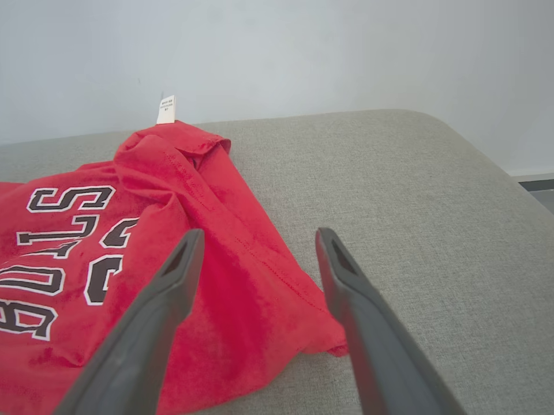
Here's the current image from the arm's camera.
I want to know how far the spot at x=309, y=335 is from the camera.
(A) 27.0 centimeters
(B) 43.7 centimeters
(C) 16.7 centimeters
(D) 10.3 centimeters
(C) 16.7 centimeters
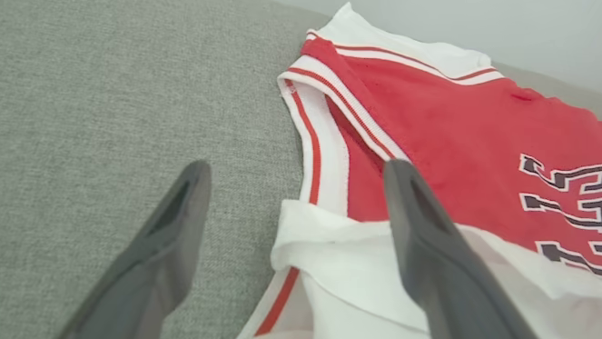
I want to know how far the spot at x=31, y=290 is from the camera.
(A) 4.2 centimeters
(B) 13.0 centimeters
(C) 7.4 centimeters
(B) 13.0 centimeters
